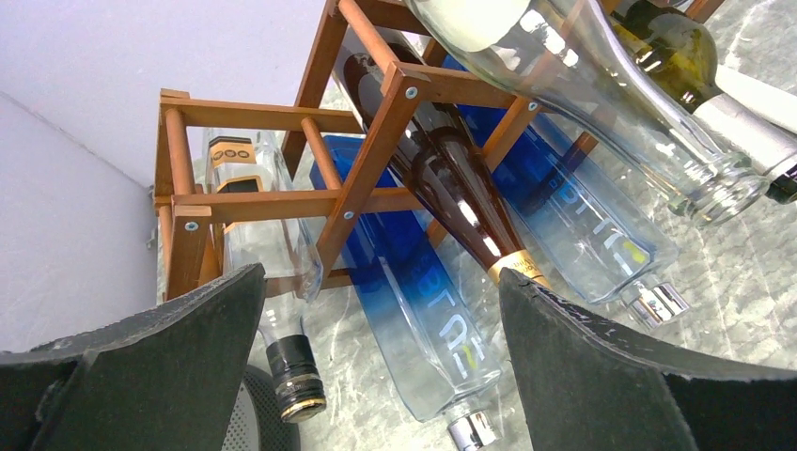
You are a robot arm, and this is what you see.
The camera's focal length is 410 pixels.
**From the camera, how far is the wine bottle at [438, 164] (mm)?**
About 289 mm from the camera.

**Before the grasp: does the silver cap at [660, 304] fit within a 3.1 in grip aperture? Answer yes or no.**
Yes.

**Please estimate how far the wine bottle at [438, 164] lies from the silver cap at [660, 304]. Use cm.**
roughly 18 cm

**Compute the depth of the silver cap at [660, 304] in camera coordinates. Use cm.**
The camera is 27 cm from the silver cap at [660, 304].

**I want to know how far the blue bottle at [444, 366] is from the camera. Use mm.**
About 282 mm.

